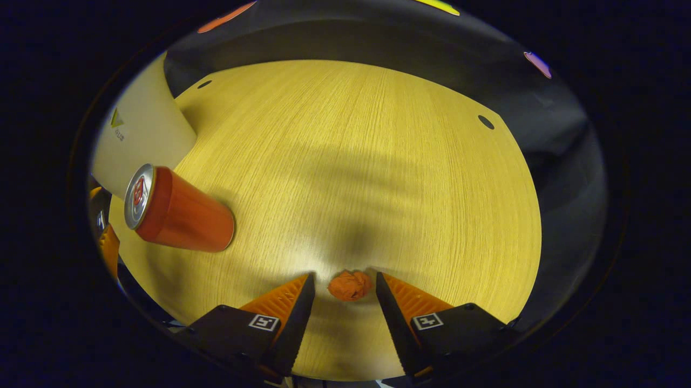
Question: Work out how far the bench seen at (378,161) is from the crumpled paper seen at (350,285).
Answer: 14.6 cm

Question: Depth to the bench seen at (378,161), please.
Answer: 18.8 cm

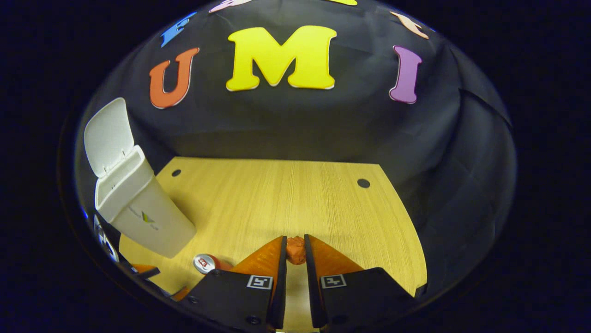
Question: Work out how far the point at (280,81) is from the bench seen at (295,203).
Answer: 43.5 cm

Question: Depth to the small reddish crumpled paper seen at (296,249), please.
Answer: 11.7 cm

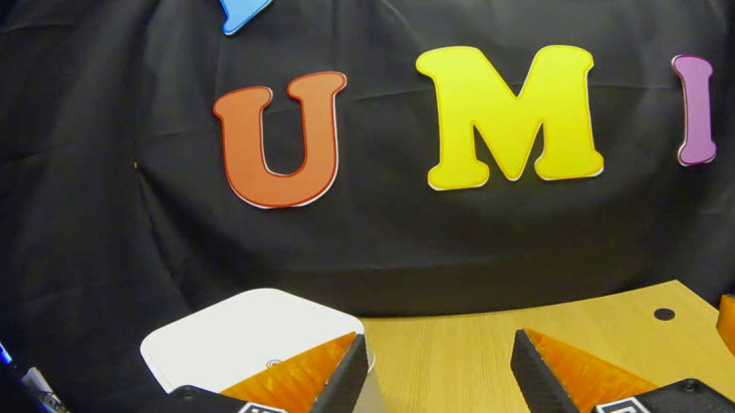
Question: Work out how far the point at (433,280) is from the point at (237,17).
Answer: 79.2 cm

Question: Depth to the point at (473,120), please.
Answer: 51.2 cm

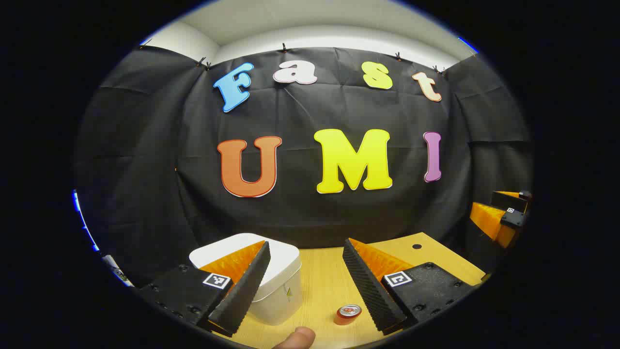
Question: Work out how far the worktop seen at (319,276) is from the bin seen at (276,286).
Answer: 35.7 cm

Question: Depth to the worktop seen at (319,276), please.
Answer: 46.3 cm

